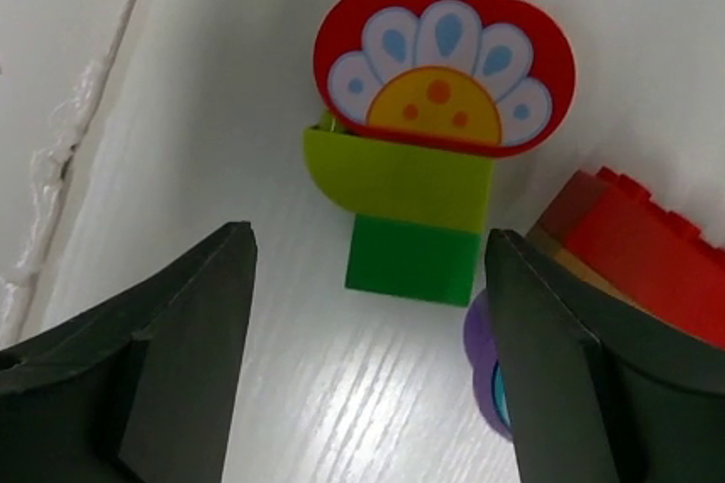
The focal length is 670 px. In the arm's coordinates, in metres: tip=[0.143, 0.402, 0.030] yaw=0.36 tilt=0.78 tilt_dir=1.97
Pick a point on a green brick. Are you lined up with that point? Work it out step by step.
Green brick: at (407, 260)
Where the gripper would land, going straight down: (367, 236)
Error right in the picture ≈ 0.010 m
Error up in the picture ≈ -0.006 m
Picture right, in the arm's axes = (cos(yaw), sin(yaw)) = (cos(0.36), sin(0.36)) = (0.936, 0.352)
Picture up, in the arm's axes = (-sin(yaw), cos(yaw)) = (-0.352, 0.936)
Move = error right × picture right + error up × picture up = 0.010 × (0.936, 0.352) + (-0.006) × (-0.352, 0.936) = (0.011, -0.002) m
Goal = tip + move = (0.143, 0.402) + (0.011, -0.002) = (0.154, 0.400) m
Distance to move = √(0.011² + (-0.002)²) = 0.011 m
Lined up (within 0.02 m)? 0.011 < 0.02, so yes
